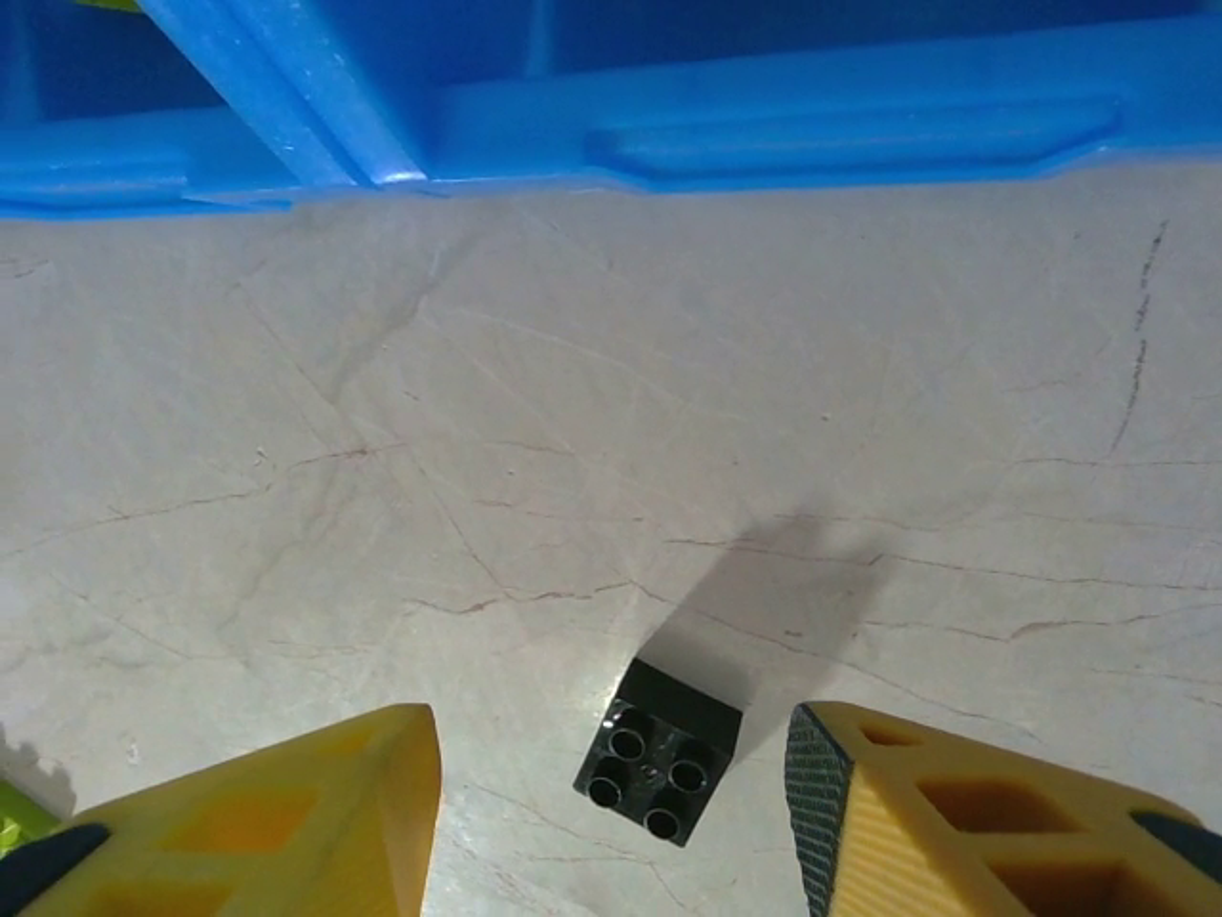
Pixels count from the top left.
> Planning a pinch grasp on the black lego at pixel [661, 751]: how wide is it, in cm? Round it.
It's about 3 cm across.
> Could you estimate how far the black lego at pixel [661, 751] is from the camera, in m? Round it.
Depth: 0.18 m.
